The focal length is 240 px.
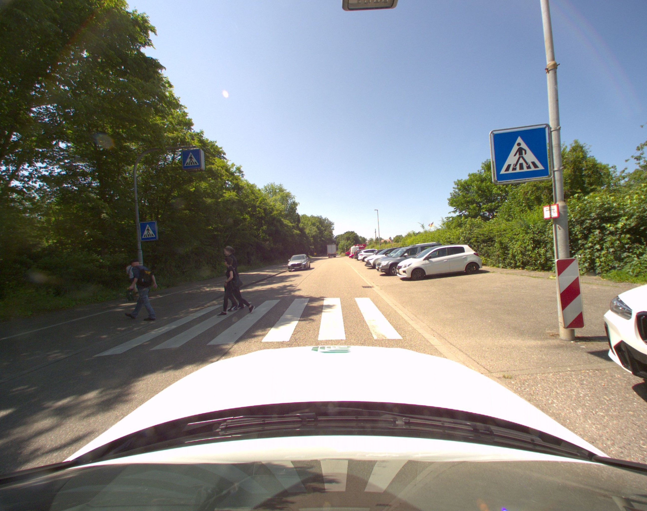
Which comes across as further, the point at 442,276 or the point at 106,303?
the point at 442,276

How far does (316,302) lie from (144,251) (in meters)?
12.5

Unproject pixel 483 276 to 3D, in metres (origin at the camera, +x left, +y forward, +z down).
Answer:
(-6.42, 9.97, 0.90)

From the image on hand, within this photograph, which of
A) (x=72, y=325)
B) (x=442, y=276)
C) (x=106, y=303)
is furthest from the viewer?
(x=442, y=276)

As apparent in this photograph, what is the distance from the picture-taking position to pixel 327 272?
1909 cm

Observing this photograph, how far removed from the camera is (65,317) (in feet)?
23.5

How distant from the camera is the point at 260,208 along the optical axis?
3964 centimetres

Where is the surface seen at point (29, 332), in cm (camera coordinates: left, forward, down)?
(712, 577, 185)

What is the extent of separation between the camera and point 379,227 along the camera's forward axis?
4251 centimetres

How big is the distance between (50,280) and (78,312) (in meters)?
2.92

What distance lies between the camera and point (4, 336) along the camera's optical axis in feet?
18.1

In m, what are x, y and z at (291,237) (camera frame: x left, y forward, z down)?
(7.74, 50.72, -3.38)

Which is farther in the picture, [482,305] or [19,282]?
[19,282]

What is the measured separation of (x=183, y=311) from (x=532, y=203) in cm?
2037

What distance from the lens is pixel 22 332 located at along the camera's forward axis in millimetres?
5824

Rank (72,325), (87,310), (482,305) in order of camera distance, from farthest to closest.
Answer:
(87,310), (72,325), (482,305)

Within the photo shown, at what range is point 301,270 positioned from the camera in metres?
23.1

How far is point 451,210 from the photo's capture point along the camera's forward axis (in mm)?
28762

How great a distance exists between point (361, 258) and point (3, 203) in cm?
2894

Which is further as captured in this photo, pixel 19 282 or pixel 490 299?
pixel 19 282

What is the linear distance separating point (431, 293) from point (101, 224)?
14.3 meters

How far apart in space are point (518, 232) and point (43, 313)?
18.1 m

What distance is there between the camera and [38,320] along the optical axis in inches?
273
